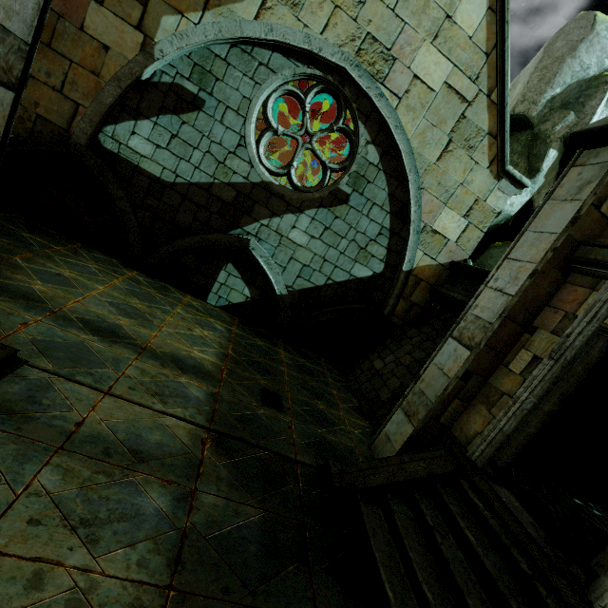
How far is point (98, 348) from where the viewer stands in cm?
458

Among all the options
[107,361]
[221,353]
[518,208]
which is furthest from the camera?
[518,208]

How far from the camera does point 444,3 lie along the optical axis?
7098 millimetres

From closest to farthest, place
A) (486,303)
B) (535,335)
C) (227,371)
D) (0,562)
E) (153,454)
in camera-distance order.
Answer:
1. (0,562)
2. (153,454)
3. (535,335)
4. (486,303)
5. (227,371)

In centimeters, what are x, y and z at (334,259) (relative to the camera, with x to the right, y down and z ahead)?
(88, -126, 866)

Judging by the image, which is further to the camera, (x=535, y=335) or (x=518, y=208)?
(x=518, y=208)

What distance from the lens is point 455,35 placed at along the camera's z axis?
732cm

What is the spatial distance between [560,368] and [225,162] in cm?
780

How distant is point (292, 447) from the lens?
487 centimetres

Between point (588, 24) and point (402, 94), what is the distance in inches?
450

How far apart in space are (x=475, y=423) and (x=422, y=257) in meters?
5.18

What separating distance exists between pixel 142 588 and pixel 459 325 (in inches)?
216

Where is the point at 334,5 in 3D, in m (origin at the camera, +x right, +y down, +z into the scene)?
(0.70, -6.73, 6.85)

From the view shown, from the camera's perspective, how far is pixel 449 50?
741cm

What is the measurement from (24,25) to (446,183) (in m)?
8.60

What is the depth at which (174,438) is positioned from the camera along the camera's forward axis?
3846 mm

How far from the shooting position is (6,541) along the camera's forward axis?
2242 mm

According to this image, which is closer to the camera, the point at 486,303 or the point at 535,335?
the point at 535,335

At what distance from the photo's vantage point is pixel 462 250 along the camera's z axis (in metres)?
8.99

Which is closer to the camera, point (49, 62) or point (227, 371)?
point (227, 371)

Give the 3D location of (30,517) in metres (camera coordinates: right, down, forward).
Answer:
(-2.19, 1.71, 2.44)

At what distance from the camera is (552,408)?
415 centimetres

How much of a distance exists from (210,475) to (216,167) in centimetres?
683
